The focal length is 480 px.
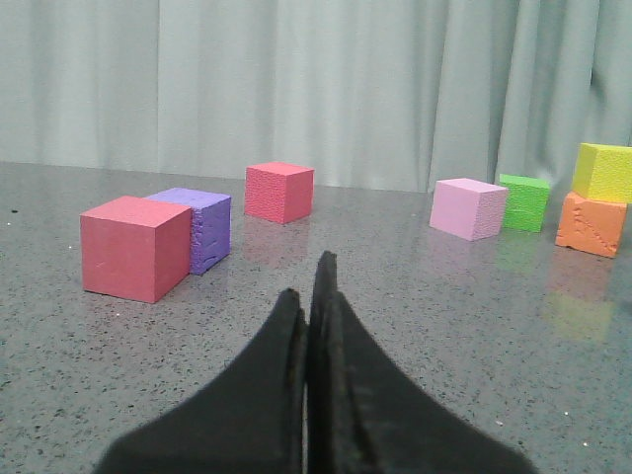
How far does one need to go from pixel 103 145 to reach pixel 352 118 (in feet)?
1.306

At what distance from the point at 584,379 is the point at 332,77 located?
57.1cm

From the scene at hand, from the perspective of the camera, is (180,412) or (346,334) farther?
(346,334)

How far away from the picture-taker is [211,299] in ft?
1.237

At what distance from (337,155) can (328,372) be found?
2.381 ft

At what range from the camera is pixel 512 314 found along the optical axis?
395 millimetres

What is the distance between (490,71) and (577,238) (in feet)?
1.027

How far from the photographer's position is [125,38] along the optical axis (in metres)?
0.731

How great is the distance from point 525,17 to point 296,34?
345 mm

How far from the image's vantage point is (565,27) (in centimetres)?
75.6

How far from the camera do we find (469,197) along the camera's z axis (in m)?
0.568

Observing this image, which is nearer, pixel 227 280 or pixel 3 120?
pixel 227 280

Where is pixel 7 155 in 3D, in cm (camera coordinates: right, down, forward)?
(-49.0, -9.4, 77.4)

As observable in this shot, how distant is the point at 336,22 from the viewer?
0.739 metres

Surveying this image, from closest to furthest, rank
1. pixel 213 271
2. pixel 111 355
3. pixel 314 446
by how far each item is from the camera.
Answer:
pixel 314 446 < pixel 111 355 < pixel 213 271

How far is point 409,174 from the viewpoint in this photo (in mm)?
804

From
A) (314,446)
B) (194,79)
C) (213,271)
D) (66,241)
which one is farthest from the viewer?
(194,79)

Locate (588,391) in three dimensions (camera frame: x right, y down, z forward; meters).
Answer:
(0.168, 0.109, 0.302)

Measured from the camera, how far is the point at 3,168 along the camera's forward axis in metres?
0.731

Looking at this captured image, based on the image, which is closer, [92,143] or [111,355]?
[111,355]

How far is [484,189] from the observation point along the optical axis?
0.578 metres

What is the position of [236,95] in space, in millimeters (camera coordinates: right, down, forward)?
(-126, -188, 761)

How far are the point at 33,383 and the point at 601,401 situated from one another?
0.327m
